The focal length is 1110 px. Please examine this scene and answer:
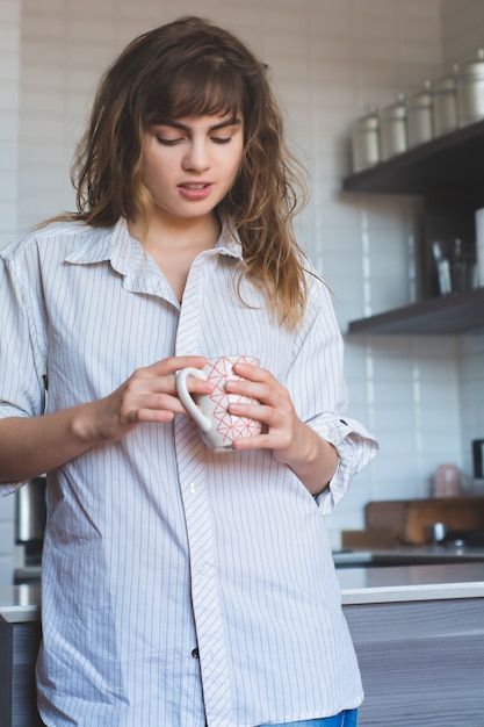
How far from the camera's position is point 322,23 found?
3.78 metres

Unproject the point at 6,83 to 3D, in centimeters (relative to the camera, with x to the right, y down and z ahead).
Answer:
(-55, -65, 260)

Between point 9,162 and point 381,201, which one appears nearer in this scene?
point 9,162

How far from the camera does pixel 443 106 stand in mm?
3299

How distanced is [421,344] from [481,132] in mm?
932

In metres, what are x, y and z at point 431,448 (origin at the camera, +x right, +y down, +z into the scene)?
(0.63, 0.29, 3.73)

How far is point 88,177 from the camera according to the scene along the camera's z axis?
128cm

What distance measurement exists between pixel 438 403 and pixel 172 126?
9.01 feet

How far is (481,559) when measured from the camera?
2.93 metres

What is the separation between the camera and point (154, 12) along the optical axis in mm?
3586

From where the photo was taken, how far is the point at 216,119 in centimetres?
114

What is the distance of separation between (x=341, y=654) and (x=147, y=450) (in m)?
0.29

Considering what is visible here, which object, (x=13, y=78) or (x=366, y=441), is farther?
(x=13, y=78)

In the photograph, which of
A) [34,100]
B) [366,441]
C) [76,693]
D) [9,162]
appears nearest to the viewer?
[76,693]

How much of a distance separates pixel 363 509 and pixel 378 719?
218 cm

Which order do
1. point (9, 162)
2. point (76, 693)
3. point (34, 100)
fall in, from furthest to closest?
point (34, 100) > point (9, 162) > point (76, 693)

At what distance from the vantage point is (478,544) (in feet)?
10.9

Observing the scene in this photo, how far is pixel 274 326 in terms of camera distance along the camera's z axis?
1.19 meters

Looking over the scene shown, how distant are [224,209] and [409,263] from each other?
2.56 meters

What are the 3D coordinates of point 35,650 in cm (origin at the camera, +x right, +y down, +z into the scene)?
(-24, 33, 127)

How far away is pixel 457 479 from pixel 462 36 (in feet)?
4.92

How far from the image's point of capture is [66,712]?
104 centimetres

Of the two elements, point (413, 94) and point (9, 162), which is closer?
point (9, 162)
